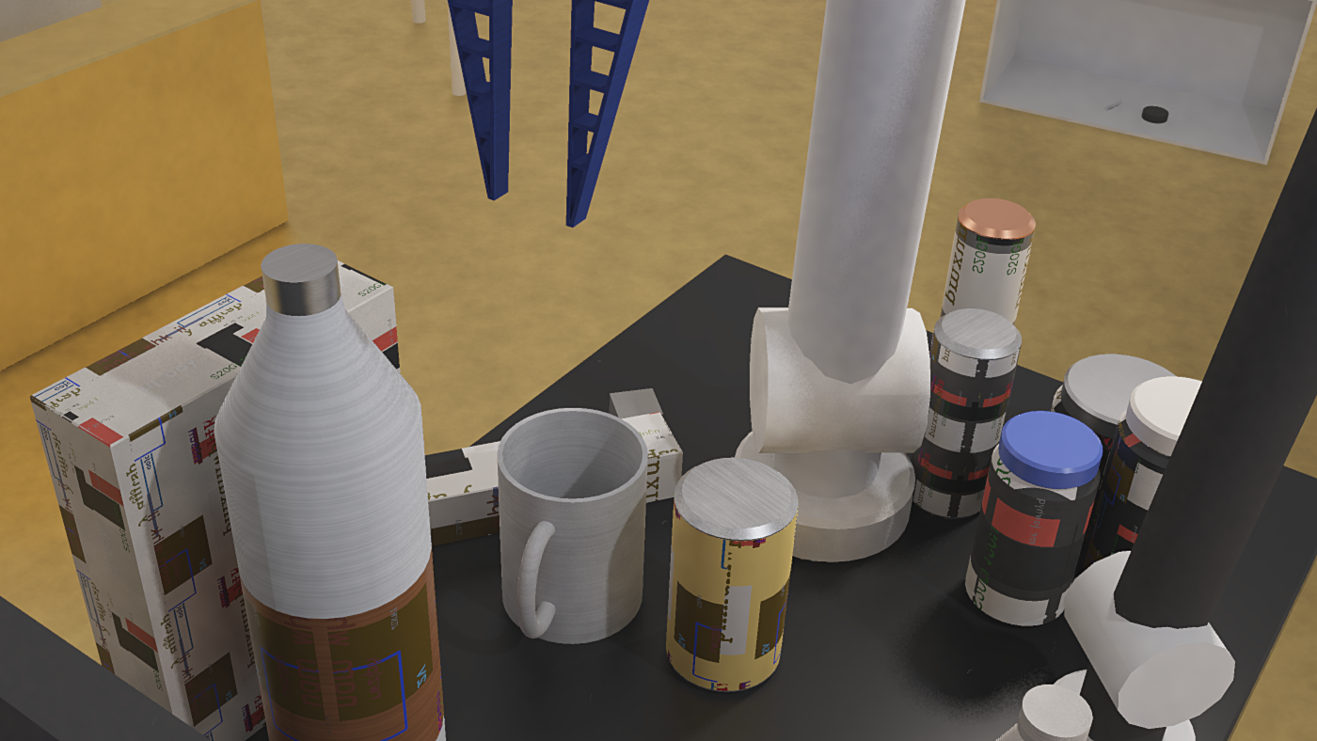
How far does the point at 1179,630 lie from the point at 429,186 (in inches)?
79.09

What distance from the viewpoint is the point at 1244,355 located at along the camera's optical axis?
619 millimetres

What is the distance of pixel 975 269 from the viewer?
100.4 centimetres

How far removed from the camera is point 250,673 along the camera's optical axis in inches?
29.88

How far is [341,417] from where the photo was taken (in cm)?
59.5

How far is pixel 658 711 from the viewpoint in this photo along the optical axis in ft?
2.64

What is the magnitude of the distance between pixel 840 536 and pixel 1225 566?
26.4 cm

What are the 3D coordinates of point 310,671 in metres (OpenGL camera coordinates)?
(-0.158, -0.137, -0.659)

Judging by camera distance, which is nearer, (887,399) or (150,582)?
(150,582)

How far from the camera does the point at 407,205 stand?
2.48 metres

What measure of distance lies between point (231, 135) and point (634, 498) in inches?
64.74

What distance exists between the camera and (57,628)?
165.9cm

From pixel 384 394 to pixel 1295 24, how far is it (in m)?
2.67

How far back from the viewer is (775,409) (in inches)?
33.49

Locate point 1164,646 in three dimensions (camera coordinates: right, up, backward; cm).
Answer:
(23.9, -13.1, -68.9)

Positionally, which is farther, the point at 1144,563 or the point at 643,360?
the point at 643,360

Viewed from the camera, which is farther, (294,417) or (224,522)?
(224,522)
